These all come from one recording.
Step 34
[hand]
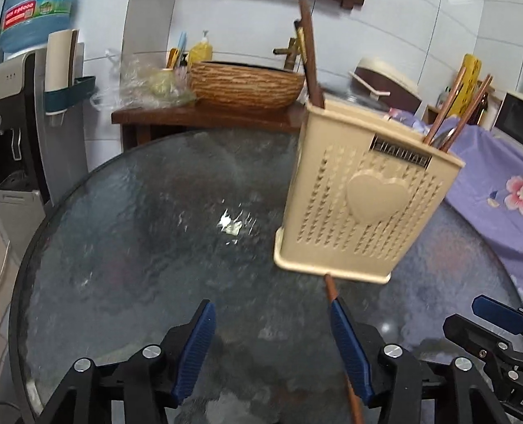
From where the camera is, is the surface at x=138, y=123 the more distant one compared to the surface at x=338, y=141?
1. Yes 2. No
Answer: 1.
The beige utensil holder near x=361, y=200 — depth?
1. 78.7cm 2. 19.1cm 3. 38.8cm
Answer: 2.
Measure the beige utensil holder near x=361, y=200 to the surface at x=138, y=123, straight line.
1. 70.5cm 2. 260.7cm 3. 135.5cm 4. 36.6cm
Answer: 1.
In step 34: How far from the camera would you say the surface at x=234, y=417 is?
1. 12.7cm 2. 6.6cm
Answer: 1.
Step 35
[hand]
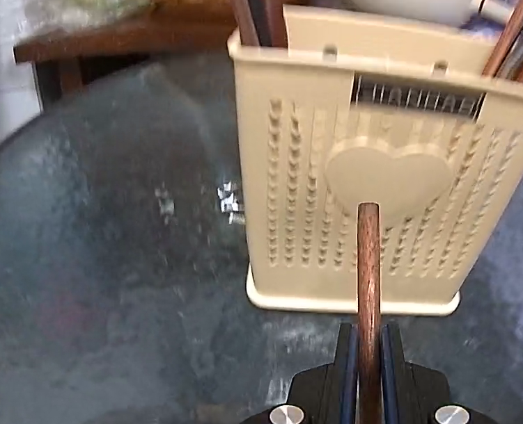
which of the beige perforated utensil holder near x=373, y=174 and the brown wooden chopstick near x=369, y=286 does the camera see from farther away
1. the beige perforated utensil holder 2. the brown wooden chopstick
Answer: 1.
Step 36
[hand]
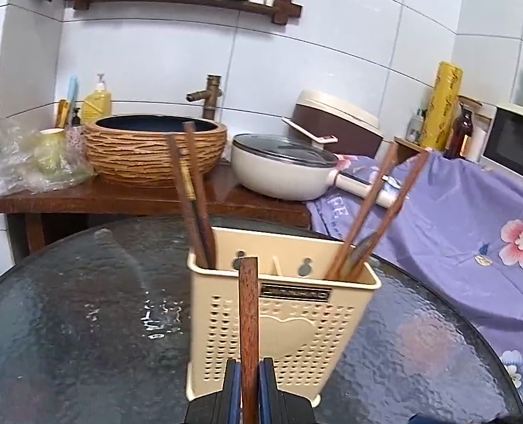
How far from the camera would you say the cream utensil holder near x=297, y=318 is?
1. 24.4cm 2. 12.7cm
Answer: 1.
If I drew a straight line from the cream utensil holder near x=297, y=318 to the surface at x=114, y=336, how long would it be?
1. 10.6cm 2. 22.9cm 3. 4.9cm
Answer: 2.
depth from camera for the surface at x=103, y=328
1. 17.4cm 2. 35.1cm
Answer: 2.
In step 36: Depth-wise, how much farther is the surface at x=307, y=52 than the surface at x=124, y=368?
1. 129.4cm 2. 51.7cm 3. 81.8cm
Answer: 3.
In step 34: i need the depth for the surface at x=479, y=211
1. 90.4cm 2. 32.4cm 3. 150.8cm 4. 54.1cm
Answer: 4.
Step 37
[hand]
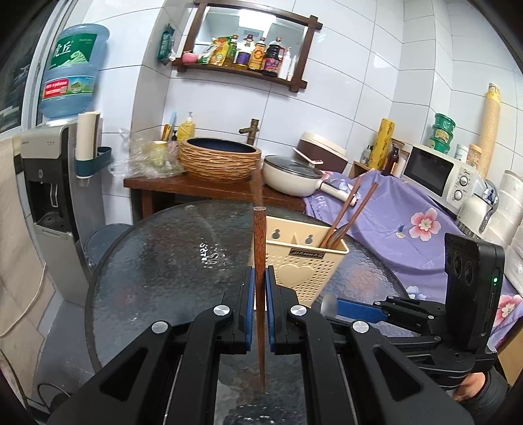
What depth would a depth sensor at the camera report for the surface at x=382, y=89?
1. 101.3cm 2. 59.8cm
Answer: 1.
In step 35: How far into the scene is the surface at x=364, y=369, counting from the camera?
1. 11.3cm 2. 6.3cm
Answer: 1.
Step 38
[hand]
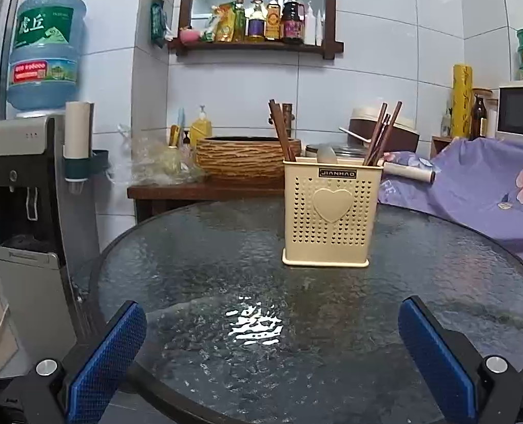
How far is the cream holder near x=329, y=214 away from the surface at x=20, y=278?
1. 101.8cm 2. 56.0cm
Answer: 1.
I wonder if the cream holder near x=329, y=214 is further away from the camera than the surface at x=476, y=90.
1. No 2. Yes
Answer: 1.
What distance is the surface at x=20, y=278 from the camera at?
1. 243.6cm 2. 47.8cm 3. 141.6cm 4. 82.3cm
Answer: 4.
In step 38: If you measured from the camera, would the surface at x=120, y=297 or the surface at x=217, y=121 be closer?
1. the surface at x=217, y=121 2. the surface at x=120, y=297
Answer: 2.
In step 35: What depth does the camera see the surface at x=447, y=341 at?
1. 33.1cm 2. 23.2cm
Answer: 2.
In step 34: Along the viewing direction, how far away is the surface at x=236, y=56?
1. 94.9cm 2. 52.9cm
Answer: 1.
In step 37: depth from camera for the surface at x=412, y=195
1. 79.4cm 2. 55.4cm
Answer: 1.
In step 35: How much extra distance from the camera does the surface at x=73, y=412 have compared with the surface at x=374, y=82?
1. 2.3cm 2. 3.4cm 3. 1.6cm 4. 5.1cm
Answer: 4.
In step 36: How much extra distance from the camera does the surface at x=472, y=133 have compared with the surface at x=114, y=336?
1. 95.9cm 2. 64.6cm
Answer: 2.
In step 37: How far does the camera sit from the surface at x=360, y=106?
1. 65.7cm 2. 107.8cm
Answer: 2.
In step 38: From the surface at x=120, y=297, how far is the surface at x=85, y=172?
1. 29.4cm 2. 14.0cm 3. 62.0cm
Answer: 3.
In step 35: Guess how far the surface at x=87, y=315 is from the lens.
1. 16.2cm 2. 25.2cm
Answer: 2.
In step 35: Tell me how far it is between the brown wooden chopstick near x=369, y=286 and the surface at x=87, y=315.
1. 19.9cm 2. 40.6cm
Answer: 1.
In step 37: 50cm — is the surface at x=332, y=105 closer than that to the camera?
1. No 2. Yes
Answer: 1.
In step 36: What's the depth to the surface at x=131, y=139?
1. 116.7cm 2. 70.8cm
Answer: 2.
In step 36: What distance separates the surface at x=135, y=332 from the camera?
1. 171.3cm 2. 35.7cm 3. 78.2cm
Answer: 2.
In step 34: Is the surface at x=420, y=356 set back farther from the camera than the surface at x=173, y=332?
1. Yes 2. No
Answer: 1.
